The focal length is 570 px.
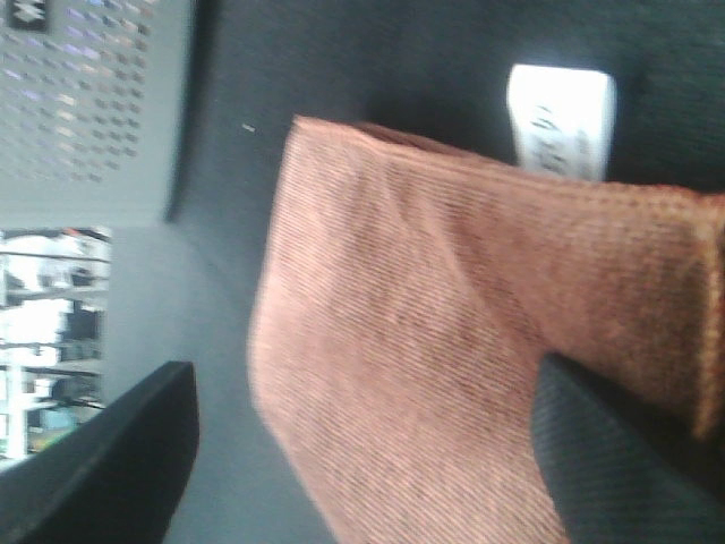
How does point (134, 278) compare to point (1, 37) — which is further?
point (134, 278)

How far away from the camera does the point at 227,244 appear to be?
0.288 metres

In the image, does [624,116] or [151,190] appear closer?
[624,116]

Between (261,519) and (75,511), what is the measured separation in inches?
8.32

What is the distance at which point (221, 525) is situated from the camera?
0.303 meters

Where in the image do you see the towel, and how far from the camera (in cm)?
[442,341], 14.3 cm

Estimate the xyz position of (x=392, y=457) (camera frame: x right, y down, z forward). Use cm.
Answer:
(0.8, 5.5, 15.4)

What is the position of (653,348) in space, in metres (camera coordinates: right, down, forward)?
(0.052, 0.017, 0.102)

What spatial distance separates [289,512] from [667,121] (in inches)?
8.13

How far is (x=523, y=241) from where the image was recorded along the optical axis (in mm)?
121

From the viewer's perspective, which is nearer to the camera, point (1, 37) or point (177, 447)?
point (177, 447)

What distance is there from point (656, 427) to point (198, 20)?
30.5cm

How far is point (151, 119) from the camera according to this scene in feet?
1.072

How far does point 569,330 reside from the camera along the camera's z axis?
0.115m

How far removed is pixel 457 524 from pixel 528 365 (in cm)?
4.4

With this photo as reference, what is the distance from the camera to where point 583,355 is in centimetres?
11.3

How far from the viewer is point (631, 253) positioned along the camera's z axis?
10.3 cm

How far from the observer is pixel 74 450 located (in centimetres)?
8.2
